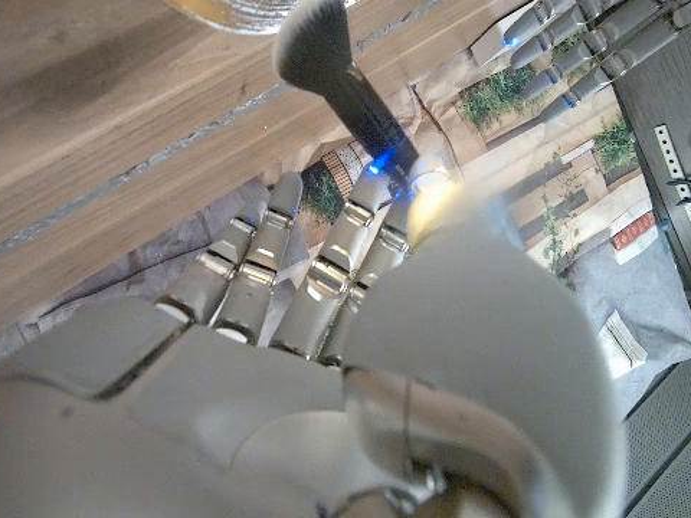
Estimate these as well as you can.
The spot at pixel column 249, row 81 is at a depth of 251 mm.
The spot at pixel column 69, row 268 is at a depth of 353 mm.
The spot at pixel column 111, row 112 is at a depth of 179 mm.
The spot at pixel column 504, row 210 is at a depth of 691 mm.
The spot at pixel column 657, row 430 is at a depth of 1426 mm.
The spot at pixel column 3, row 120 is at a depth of 136 mm.
